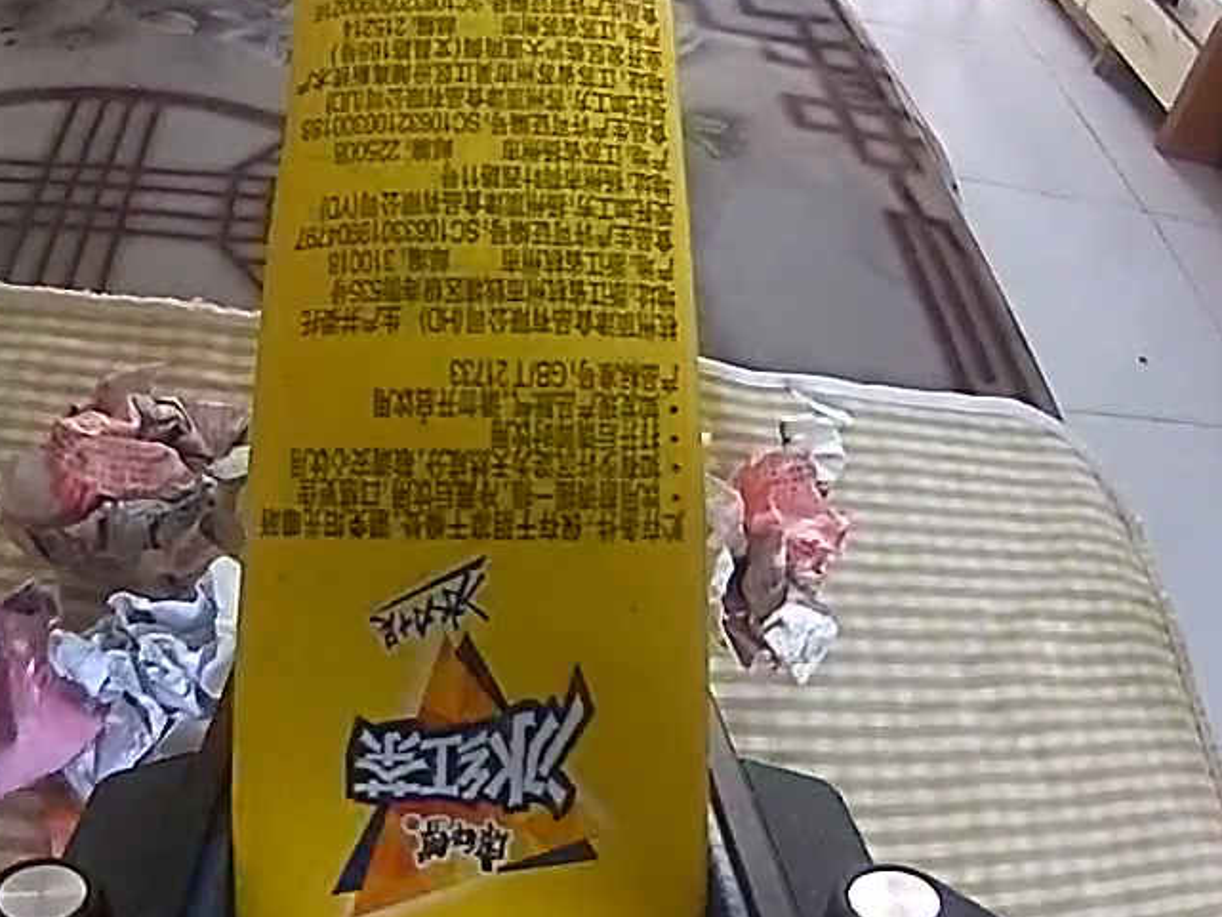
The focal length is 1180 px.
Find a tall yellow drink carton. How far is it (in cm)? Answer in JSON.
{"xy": [473, 443], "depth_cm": 9.4}
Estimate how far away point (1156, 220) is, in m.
2.107
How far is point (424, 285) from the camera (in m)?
0.097
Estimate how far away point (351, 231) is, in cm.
9.9
